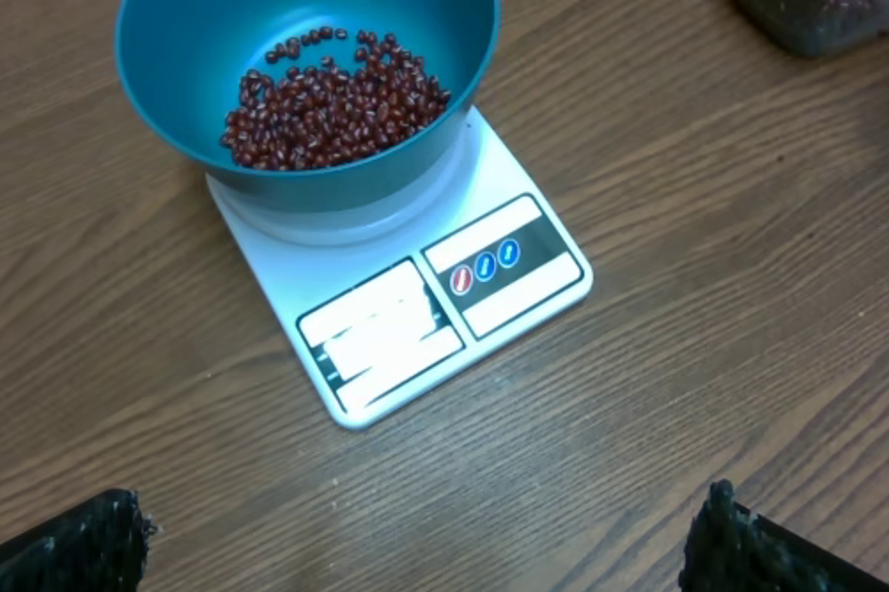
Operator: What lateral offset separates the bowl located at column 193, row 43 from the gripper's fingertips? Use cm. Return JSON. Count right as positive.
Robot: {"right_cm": -11.6}
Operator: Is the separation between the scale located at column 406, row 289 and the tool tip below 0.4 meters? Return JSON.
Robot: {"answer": true}
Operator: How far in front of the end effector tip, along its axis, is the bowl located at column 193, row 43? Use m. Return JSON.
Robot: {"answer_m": 0.249}
